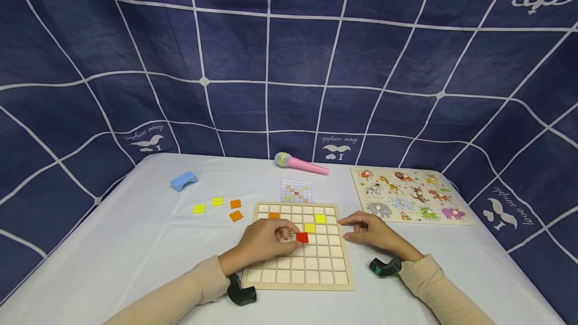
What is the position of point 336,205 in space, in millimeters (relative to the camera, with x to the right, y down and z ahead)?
(120, 132, 568)

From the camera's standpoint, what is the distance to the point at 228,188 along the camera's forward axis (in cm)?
58.8

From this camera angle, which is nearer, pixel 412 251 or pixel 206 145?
pixel 412 251

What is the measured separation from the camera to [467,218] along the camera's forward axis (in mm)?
565

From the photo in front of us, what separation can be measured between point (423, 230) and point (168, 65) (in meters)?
0.762

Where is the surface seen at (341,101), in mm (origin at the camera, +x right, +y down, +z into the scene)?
(133, -188, 571)

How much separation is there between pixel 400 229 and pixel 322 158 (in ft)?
1.070

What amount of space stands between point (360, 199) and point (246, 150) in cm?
39.3

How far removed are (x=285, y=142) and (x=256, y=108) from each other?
158 millimetres

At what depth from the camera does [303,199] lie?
579mm

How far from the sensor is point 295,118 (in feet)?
2.013

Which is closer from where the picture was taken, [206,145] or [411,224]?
[411,224]

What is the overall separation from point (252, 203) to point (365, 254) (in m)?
0.306

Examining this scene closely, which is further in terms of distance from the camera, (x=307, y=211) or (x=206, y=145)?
(x=206, y=145)

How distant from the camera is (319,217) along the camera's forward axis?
53.2cm

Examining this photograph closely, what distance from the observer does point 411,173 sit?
0.701 meters

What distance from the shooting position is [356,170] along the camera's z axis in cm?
69.4

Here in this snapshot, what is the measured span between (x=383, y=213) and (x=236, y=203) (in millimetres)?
393

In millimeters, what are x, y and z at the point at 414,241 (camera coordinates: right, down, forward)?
(294, 211, 499)

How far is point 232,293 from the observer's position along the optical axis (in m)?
0.356

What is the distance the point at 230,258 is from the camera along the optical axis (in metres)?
0.368

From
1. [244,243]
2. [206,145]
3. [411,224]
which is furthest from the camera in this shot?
[206,145]

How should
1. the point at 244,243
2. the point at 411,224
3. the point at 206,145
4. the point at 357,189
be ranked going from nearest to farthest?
the point at 244,243
the point at 411,224
the point at 357,189
the point at 206,145
